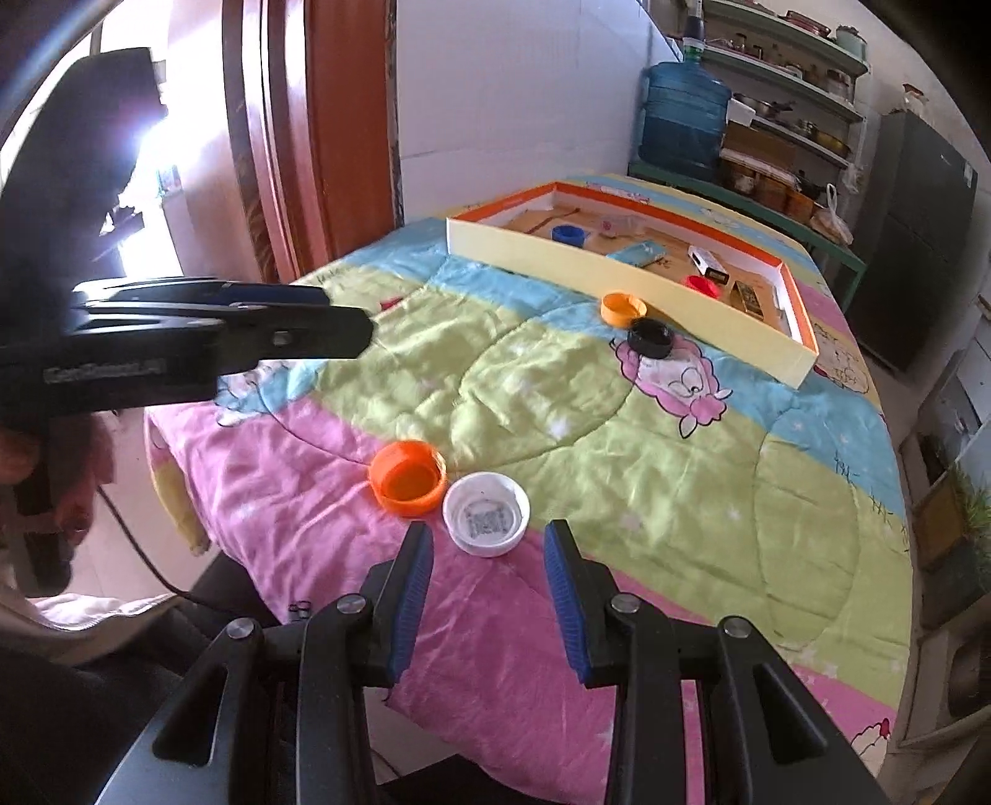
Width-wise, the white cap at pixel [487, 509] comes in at 3.2 cm.
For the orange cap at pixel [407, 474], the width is 3.1 cm.
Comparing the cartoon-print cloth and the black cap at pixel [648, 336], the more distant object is the black cap.
